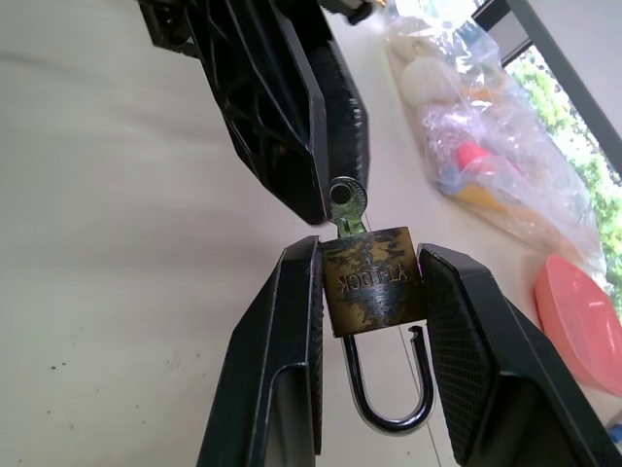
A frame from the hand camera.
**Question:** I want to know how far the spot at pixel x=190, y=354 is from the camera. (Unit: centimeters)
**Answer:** Depth: 18.5 cm.

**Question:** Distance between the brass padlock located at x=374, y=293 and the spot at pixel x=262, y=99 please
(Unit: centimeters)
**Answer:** Around 5.6 cm, point to point.

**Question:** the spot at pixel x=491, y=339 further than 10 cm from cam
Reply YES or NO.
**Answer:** NO

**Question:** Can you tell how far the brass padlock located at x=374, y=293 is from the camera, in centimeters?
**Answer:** It's roughly 9.5 cm from the lens.

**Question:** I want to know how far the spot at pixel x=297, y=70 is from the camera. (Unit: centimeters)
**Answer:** The camera is 9.2 cm from the spot at pixel x=297, y=70.

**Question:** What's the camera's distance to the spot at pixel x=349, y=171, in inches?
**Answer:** Somewhere near 4.3 in.

